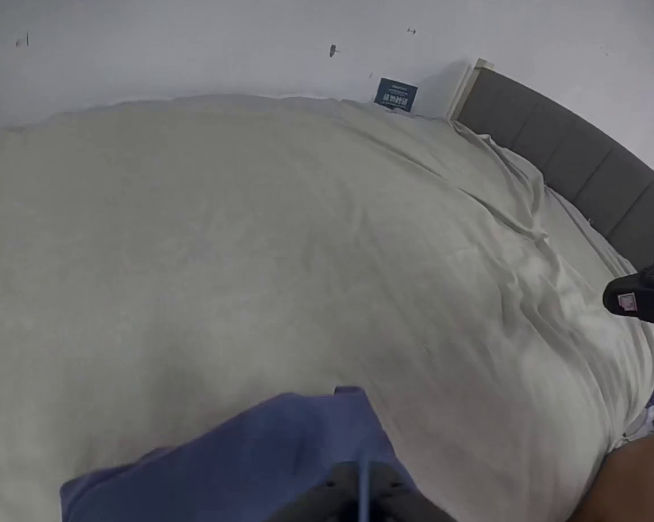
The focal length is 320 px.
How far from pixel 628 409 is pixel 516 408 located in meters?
0.302

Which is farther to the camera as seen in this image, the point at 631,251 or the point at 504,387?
the point at 631,251

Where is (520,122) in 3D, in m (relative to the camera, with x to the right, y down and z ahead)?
(0.649, -0.528, 0.949)

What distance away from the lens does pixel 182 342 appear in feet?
0.817

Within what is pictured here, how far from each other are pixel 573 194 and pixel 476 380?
0.855 m

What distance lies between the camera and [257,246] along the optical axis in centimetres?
35.8

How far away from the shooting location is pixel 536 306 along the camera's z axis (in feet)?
1.363

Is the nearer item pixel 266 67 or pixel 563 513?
pixel 563 513

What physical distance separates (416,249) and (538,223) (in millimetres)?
417

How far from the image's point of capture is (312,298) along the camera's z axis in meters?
0.318

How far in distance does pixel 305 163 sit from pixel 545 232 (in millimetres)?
536

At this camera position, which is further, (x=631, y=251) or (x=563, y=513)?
(x=631, y=251)

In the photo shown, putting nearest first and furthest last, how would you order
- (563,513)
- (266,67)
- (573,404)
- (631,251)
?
(563,513)
(573,404)
(631,251)
(266,67)

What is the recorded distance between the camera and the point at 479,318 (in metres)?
0.363

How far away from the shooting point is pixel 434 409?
25.3cm

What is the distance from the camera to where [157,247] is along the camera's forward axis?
324 mm

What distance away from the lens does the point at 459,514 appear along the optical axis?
0.182 m

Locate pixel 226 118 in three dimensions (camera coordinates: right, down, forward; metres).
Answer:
(-0.222, -0.318, 0.658)

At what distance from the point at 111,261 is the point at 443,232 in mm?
453

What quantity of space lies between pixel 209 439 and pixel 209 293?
142 millimetres

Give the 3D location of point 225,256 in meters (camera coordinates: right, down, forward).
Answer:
(-0.108, -0.008, 0.336)

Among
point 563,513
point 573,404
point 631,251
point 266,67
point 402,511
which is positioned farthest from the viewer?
point 266,67

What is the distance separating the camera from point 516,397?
0.282 meters
